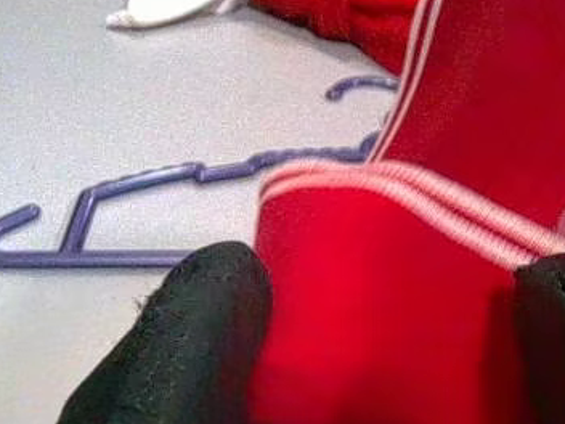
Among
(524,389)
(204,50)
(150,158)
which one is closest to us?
(524,389)

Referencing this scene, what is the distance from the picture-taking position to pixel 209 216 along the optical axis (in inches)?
10.92

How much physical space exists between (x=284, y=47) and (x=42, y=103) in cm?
16.4

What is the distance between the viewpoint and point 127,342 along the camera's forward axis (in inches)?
2.91

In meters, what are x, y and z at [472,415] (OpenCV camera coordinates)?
(0.029, 0.031, 0.097)

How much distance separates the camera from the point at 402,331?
0.11 meters

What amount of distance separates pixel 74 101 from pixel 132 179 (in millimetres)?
91

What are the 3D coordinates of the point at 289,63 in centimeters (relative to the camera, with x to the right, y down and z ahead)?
(0.5, -9.5, 41.9)

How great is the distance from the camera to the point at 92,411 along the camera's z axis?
0.213 ft

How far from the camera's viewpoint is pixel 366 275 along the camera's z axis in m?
0.11

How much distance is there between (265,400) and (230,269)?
22 millimetres

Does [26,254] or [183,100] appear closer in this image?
[26,254]

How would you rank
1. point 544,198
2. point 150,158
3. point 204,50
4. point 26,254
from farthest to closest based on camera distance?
point 204,50 → point 150,158 → point 26,254 → point 544,198

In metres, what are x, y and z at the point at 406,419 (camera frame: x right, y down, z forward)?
(0.019, 0.032, 0.098)

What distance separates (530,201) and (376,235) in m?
0.04

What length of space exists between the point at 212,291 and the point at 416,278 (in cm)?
4.3

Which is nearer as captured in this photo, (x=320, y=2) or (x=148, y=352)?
(x=148, y=352)

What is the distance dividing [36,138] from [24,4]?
0.20 m

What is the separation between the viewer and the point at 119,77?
38.5 cm

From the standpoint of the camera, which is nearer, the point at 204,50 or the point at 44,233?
the point at 44,233

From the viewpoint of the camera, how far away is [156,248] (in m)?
0.26

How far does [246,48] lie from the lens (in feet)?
1.43

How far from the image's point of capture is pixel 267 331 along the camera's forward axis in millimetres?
106
